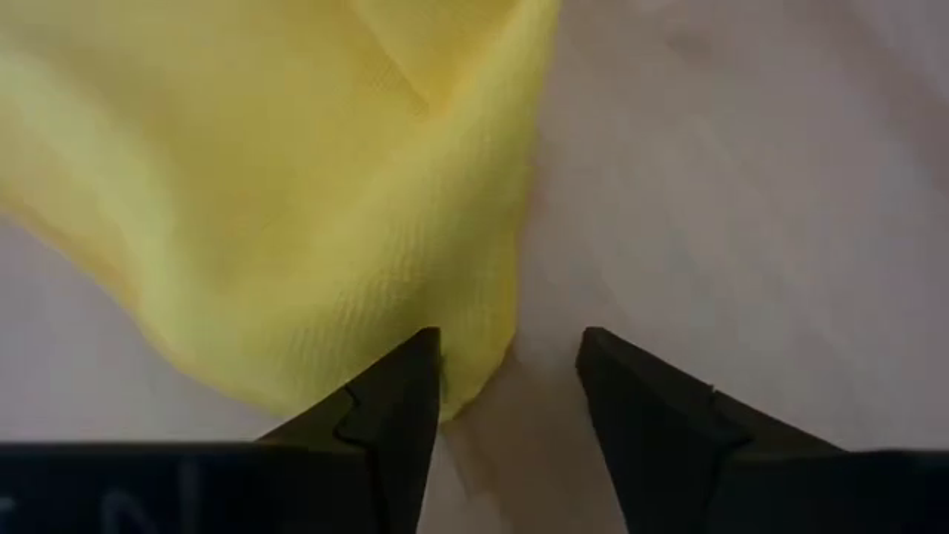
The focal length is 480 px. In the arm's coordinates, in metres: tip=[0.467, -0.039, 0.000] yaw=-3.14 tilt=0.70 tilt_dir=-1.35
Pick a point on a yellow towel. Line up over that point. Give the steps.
Yellow towel: pixel (264, 149)
Spot straight below the gripper: (522, 354)
Gap right in the picture ≈ -0.066 m
Gap up in the picture ≈ 0.054 m
Picture right, in the arm's axes = (cos(yaw), sin(yaw)) = (cos(-3.14), sin(-3.14)) = (-1.000, -0.002)
Picture up, in the arm's axes = (-sin(yaw), cos(yaw)) = (0.002, -1.000)
Move = gap right × picture right + gap up × picture up = -0.066 × (-1.000, -0.002) + 0.054 × (0.002, -1.000) = (0.066, -0.054) m
Goal = tip + move = (0.467, -0.039) + (0.066, -0.054) = (0.533, -0.093) m
Distance to move = √(0.066² + (-0.054)²) = 0.085 m
Lined up already (within 0.02 m)? 0.085 ≥ 0.02, so no
